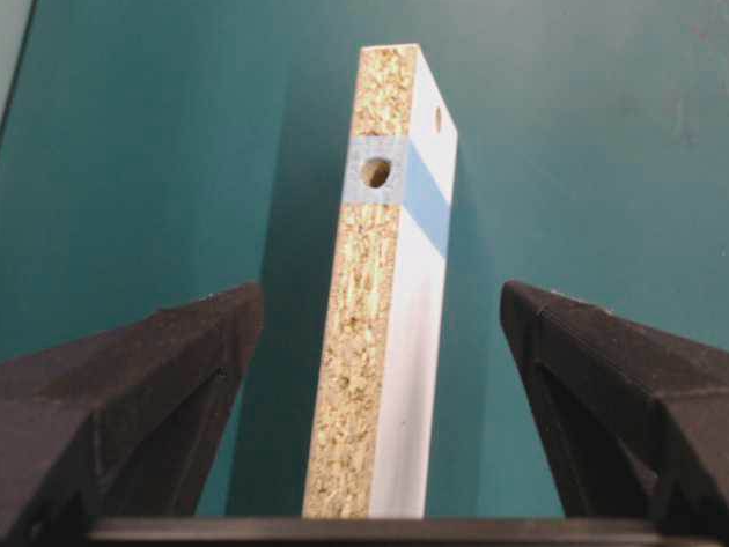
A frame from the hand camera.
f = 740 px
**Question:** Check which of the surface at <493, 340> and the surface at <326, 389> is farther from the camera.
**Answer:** the surface at <493, 340>

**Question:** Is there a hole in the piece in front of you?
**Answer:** Yes, the piece has a hole in it.

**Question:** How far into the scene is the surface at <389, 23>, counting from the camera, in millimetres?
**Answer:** about 247 mm

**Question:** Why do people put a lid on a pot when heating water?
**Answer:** A lid keeps the heat in, so the water boils sooner.

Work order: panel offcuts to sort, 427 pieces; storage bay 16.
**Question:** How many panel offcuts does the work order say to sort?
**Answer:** The work order says to sort 427 pieces.

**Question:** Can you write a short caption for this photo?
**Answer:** A strip of particle board lies on a green surface between two dark gripper fingers.

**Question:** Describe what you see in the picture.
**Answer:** A long, narrow piece of chipboard with a white side and a bluish band around a hole rests on a dark green surface, with dark gripper fingers on either side.

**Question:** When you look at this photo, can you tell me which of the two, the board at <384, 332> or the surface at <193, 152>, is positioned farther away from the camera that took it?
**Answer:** the surface at <193, 152>

